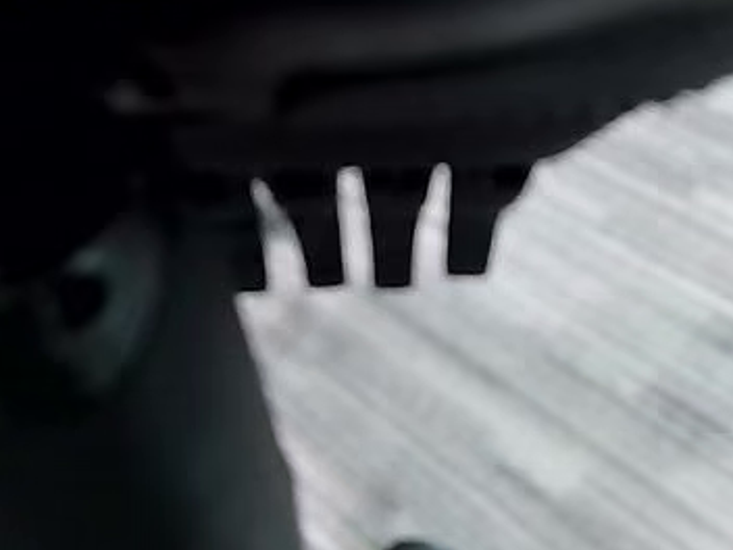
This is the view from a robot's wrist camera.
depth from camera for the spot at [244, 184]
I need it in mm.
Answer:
84mm
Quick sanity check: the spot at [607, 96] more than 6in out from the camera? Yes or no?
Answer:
no
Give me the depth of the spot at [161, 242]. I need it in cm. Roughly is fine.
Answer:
7cm
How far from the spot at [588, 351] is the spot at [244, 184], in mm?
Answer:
512mm
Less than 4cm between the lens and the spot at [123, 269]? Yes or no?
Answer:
no
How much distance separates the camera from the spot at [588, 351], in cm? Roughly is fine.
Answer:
54cm
